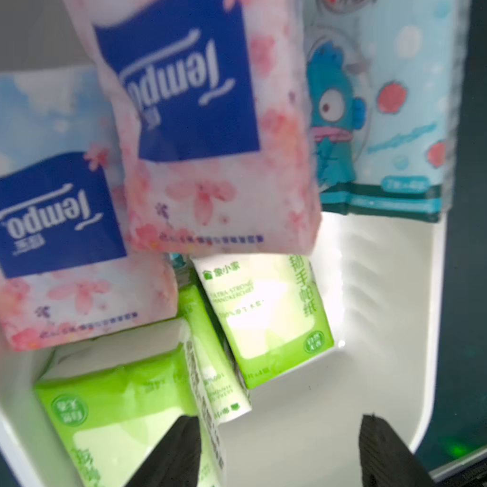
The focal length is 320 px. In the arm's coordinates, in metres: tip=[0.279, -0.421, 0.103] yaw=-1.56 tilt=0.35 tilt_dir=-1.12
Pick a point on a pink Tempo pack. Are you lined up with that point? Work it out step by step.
Pink Tempo pack: pixel (196, 52)
Where the gripper would land: (247, 342)
Error right in the image ≈ -0.016 m
Error up in the image ≈ 0.094 m
Image right, in the arm's axes = (cos(yaw), sin(yaw)) = (cos(-1.56), sin(-1.56)) = (0.011, -1.000)
Image up, in the arm's axes = (-sin(yaw), cos(yaw)) = (1.000, 0.011)
Move = error right * image right + error up * image up = -0.016 * (0.011, -1.000) + 0.094 * (1.000, 0.011) = (0.094, 0.017) m
New position = tip + move = (0.279, -0.421) + (0.094, 0.017) = (0.373, -0.404) m
Distance to move = sqrt(0.094^2 + 0.017^2) = 0.096 m
Lined up (within 0.02 m)? 0.096 >= 0.02, so no
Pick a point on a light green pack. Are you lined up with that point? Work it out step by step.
Light green pack: pixel (262, 289)
Where the gripper would land: (247, 342)
Error right in the image ≈ 0.008 m
Error up in the image ≈ 0.022 m
Image right, in the arm's axes = (cos(yaw), sin(yaw)) = (cos(-1.56), sin(-1.56)) = (0.011, -1.000)
Image up, in the arm's axes = (-sin(yaw), cos(yaw)) = (1.000, 0.011)
Move = error right * image right + error up * image up = 0.008 * (0.011, -1.000) + 0.022 * (1.000, 0.011) = (0.022, -0.008) m
New position = tip + move = (0.279, -0.421) + (0.022, -0.008) = (0.301, -0.429) m
Distance to move = sqrt(0.022^2 + (-0.008)^2) = 0.023 m
Lined up (within 0.02 m)? 0.023 >= 0.02, so no
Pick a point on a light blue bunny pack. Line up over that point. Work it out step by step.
Light blue bunny pack: pixel (386, 31)
Where the gripper would land: (247, 342)
Error right in the image ≈ 0.032 m
Error up in the image ≈ 0.104 m
Image right, in the arm's axes = (cos(yaw), sin(yaw)) = (cos(-1.56), sin(-1.56)) = (0.011, -1.000)
Image up, in the arm's axes = (-sin(yaw), cos(yaw)) = (1.000, 0.011)
Move = error right * image right + error up * image up = 0.032 * (0.011, -1.000) + 0.104 * (1.000, 0.011) = (0.104, -0.031) m
New position = tip + move = (0.279, -0.421) + (0.104, -0.031) = (0.383, -0.452) m
Distance to move = sqrt(0.104^2 + (-0.031)^2) = 0.109 m
Lined up before moving (within 0.02 m)? 0.109 >= 0.02, so no
